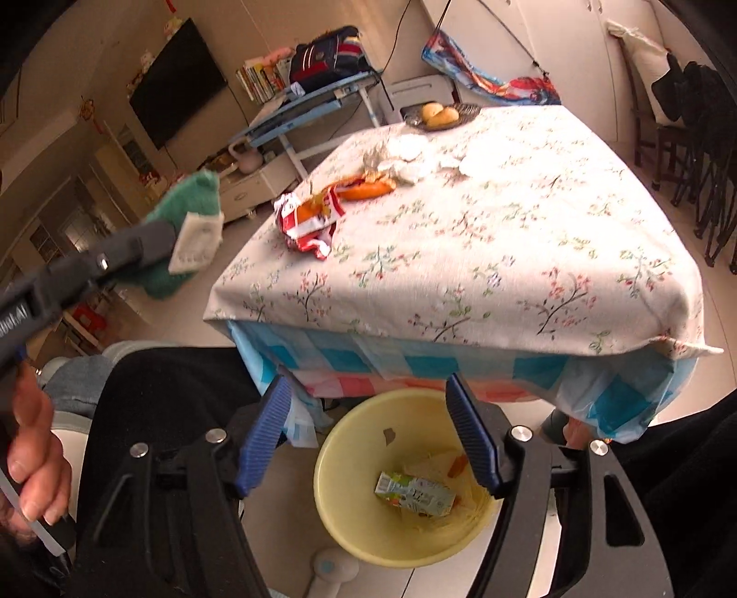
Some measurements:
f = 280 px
1. Estimate depth: the point at (289,167). Measure in inches. Number only.
63.7
2. For this image, determine the depth of the point at (481,258). Measure in inches. Number only.
7.2
3. Is the point at (199,405) or the point at (201,287) the nearer one?
point at (199,405)
4. What's the distance from my viewpoint to the point at (387,271)? Measure in inches. Number only.
8.4
5. Who is nearer to the camera, the point at (603,225) or the point at (232,140)?
point at (603,225)
